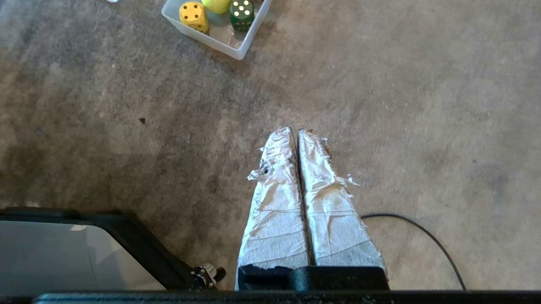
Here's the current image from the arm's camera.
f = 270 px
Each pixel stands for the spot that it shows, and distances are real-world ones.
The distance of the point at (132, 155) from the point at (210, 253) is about 27.5 centimeters.
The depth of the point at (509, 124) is 61.6 centimeters.
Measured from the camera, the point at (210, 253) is 58.3 centimeters away.
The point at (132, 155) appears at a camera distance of 59.4 centimeters.
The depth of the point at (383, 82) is 61.6 centimeters.
